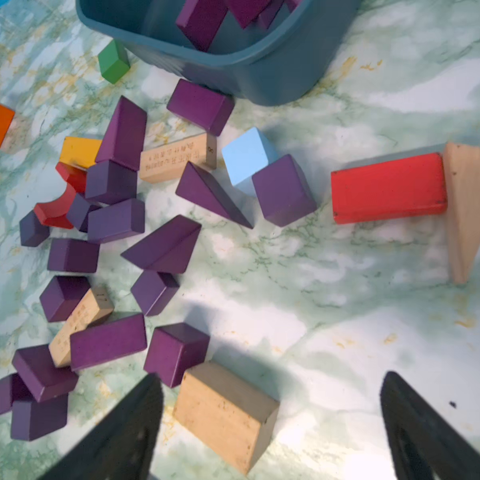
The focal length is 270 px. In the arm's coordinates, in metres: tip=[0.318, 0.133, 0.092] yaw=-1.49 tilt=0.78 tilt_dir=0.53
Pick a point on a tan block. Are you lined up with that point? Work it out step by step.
Tan block: at (226, 412)
Where the gripper would land if lowered vertically: (317, 349)
Gap right in the picture ~ -0.048 m
Gap up in the picture ~ -0.032 m
Picture right, in the arm's axes = (cos(yaw), sin(yaw)) = (cos(-1.49), sin(-1.49)) = (0.081, -0.997)
Picture up, in the arm's axes = (-sin(yaw), cos(yaw)) = (0.997, 0.081)
Move = gap right * picture right + gap up * picture up = -0.048 * (0.081, -0.997) + (-0.032) * (0.997, 0.081) = (-0.036, 0.045) m
New position = tip + move = (0.318, 0.133) + (-0.036, 0.045) = (0.282, 0.178) m
Length of the move = sqrt((-0.036)**2 + 0.045**2) = 0.058 m
Lined up (within 0.02 m)? 0.058 >= 0.02, so no
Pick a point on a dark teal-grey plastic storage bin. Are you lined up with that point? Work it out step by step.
Dark teal-grey plastic storage bin: at (261, 65)
Where the gripper would land if lowered vertically: (317, 349)
Gap right in the picture ~ -0.014 m
Gap up in the picture ~ 0.152 m
Picture right, in the arm's axes = (cos(yaw), sin(yaw)) = (cos(-1.49), sin(-1.49)) = (0.081, -0.997)
Picture up, in the arm's axes = (-sin(yaw), cos(yaw)) = (0.997, 0.081)
Move = gap right * picture right + gap up * picture up = -0.014 * (0.081, -0.997) + 0.152 * (0.997, 0.081) = (0.150, 0.026) m
New position = tip + move = (0.318, 0.133) + (0.150, 0.026) = (0.468, 0.159) m
Length of the move = sqrt(0.150**2 + 0.026**2) = 0.152 m
Lined up (within 0.02 m)? 0.152 >= 0.02, so no
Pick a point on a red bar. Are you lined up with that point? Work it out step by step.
Red bar: at (397, 189)
Where the gripper would land if lowered vertically: (317, 349)
Gap right in the picture ~ 0.053 m
Gap up in the picture ~ 0.086 m
Picture right, in the arm's axes = (cos(yaw), sin(yaw)) = (cos(-1.49), sin(-1.49)) = (0.081, -0.997)
Picture up, in the arm's axes = (-sin(yaw), cos(yaw)) = (0.997, 0.081)
Move = gap right * picture right + gap up * picture up = 0.053 * (0.081, -0.997) + 0.086 * (0.997, 0.081) = (0.090, -0.046) m
New position = tip + move = (0.318, 0.133) + (0.090, -0.046) = (0.408, 0.087) m
Length of the move = sqrt(0.090**2 + (-0.046)**2) = 0.101 m
Lined up (within 0.02 m)? 0.101 >= 0.02, so no
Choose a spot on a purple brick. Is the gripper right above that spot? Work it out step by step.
Purple brick: at (205, 107)
Where the gripper would land if lowered vertically: (317, 349)
Gap right in the picture ~ -0.081 m
Gap up in the picture ~ 0.173 m
Picture right, in the arm's axes = (cos(yaw), sin(yaw)) = (cos(-1.49), sin(-1.49)) = (0.081, -0.997)
Picture up, in the arm's axes = (-sin(yaw), cos(yaw)) = (0.997, 0.081)
Move = gap right * picture right + gap up * picture up = -0.081 * (0.081, -0.997) + 0.173 * (0.997, 0.081) = (0.166, 0.095) m
New position = tip + move = (0.318, 0.133) + (0.166, 0.095) = (0.484, 0.228) m
Length of the move = sqrt(0.166**2 + 0.095**2) = 0.191 m
Lined up (within 0.02 m)? 0.191 >= 0.02, so no
